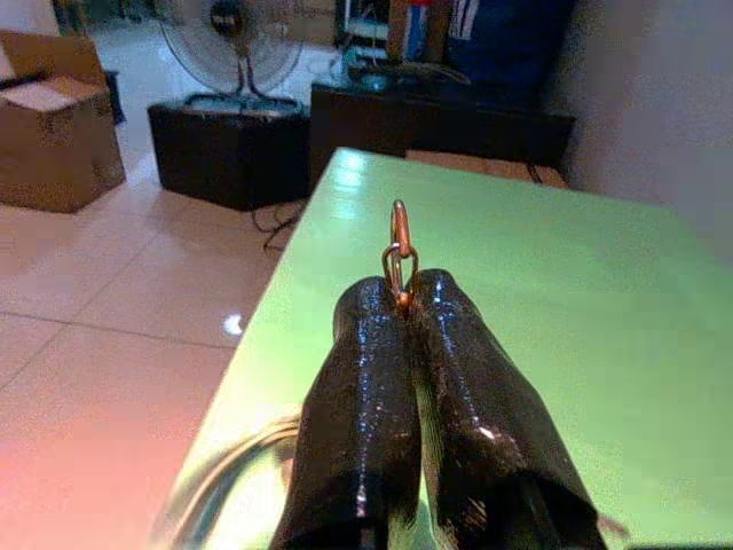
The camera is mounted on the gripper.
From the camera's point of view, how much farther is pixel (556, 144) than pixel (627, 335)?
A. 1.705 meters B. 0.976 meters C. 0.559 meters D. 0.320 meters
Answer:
C
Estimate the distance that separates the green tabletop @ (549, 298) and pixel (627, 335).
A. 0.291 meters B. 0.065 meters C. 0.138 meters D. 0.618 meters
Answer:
B
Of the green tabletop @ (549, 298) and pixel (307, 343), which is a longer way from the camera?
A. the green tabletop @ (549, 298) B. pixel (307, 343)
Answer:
A
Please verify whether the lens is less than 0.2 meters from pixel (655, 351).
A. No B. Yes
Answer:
A
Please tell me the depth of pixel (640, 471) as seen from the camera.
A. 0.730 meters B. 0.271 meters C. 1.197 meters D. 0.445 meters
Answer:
B
